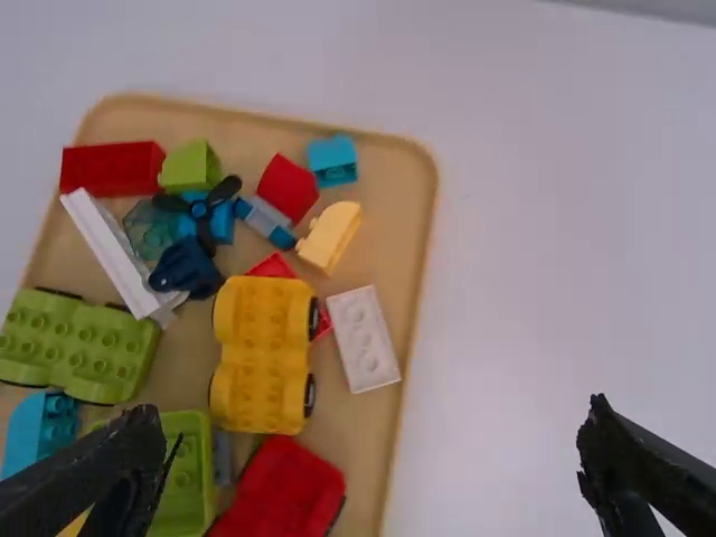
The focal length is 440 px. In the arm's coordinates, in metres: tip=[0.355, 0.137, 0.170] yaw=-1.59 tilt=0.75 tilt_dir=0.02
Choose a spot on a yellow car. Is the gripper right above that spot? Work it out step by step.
Yellow car: pixel (262, 392)
Spot straight below the gripper: (379, 414)
Error right in the picture ≈ -0.071 m
Error up in the picture ≈ 0.014 m
Picture right, in the arm's axes = (cos(yaw), sin(yaw)) = (cos(-1.59), sin(-1.59)) = (-0.019, -1.000)
Picture up, in the arm's axes = (-sin(yaw), cos(yaw)) = (1.000, -0.019)
Move = error right × picture right + error up × picture up = -0.071 × (-0.019, -1.000) + 0.014 × (1.000, -0.019) = (0.015, 0.071) m
Goal = tip + move = (0.355, 0.137) + (0.015, 0.071) = (0.370, 0.208) m
Distance to move = √(0.015² + 0.071²) = 0.073 m
Lined up (within 0.02 m)? 0.073 ≥ 0.02, so no
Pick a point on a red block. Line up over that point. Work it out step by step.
Red block: pixel (113, 170)
Spot straight below the gripper: (379, 414)
Error right in the picture ≈ -0.182 m
Error up in the picture ≈ 0.162 m
Picture right, in the arm's axes = (cos(yaw), sin(yaw)) = (cos(-1.59), sin(-1.59)) = (-0.019, -1.000)
Picture up, in the arm's axes = (-sin(yaw), cos(yaw)) = (1.000, -0.019)
Move = error right × picture right + error up × picture up = -0.182 × (-0.019, -1.000) + 0.162 × (1.000, -0.019) = (0.165, 0.179) m
Goal = tip + move = (0.355, 0.137) + (0.165, 0.179) = (0.520, 0.316) m
Distance to move = √(0.165² + 0.179²) = 0.243 m
Lined up before the move (within 0.02 m)? 0.243 ≥ 0.02, so no
